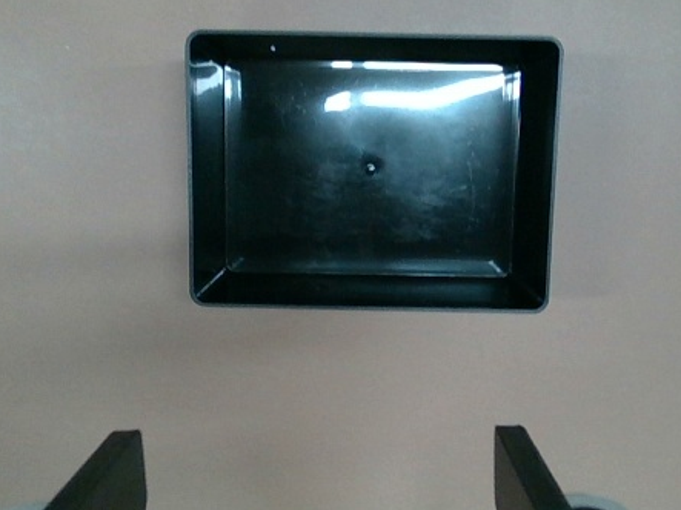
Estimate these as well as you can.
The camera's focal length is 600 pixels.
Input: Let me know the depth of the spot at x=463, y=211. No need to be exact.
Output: 61 centimetres.
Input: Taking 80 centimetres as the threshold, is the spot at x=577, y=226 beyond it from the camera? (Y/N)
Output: N.
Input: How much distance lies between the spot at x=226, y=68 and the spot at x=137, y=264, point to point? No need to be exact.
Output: 23 centimetres.
